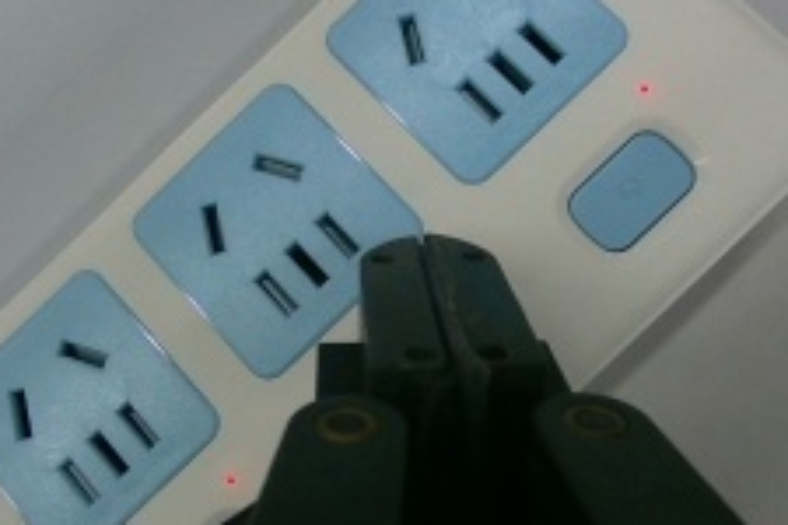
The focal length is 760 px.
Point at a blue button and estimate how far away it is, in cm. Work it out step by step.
Position in the image: (642, 183)
Edges: (588, 234), (675, 147)
Apparent span = √((675 - 588)² + (234 - 147)²) = 123 px
Real span ≈ 1.8 cm
Distance from the camera = focal length · real span / apparent span = 760 · 1.8 / 123 = 11.1 cm
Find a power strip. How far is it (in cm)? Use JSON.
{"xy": [534, 99], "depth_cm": 11.5}
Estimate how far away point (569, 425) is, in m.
0.068
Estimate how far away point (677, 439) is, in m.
0.135
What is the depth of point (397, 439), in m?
0.066
